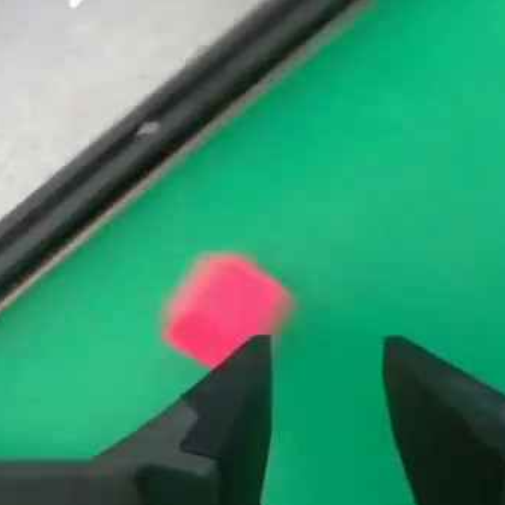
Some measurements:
Am I, at my fingertips, closer than 10 centimetres to the small red cube near (229, 305)? Yes or no?
yes
